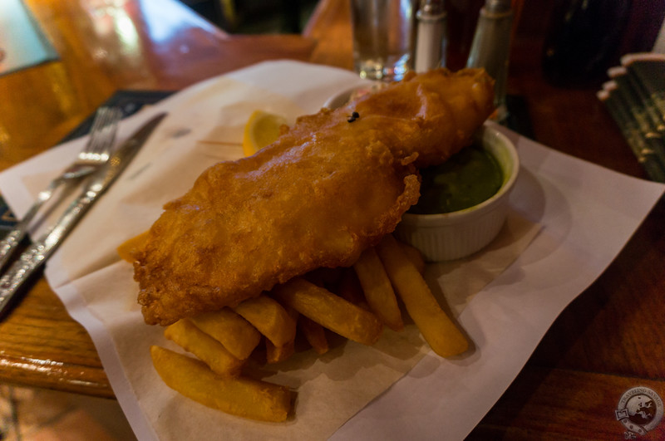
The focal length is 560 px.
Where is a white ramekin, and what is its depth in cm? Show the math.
Pixel: (466, 220)
Edges: (426, 258), (516, 150)
Span in pixels = √((516 − 426)² + (258 − 150)²) = 141 px
Actual span ≈ 7.6 cm
Distance from the camera = focal length × actual span ÷ span in pixels = 560 × 7.6 ÷ 141 = 30.2 cm
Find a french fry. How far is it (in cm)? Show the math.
Pixel: (222, 388)
Edges: (152, 361), (290, 411)
Span in pixels = √((290 − 152)² + (411 − 361)²) = 147 px
Actual span ≈ 6.8 cm
Distance from the camera = focal length × actual span ÷ span in pixels = 560 × 6.8 ÷ 147 = 25.9 cm
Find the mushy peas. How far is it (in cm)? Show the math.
Pixel: (459, 182)
Edges: (409, 210), (497, 163)
Span in pixels = √((497 − 409)² + (210 − 163)²) = 100 px
Actual span ≈ 5.6 cm
Distance from the camera = focal length × actual span ÷ span in pixels = 560 × 5.6 ÷ 100 = 31.4 cm
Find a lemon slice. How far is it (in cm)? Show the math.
Pixel: (261, 130)
Edges: (243, 151), (275, 115)
Span in pixels = √((275 − 243)² + (151 − 115)²) = 48 px
Actual span ≈ 3.3 cm
Distance from the camera = focal length × actual span ÷ span in pixels = 560 × 3.3 ÷ 48 = 38.5 cm
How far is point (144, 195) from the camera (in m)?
0.386
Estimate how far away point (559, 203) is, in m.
0.342
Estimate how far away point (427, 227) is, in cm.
29.6
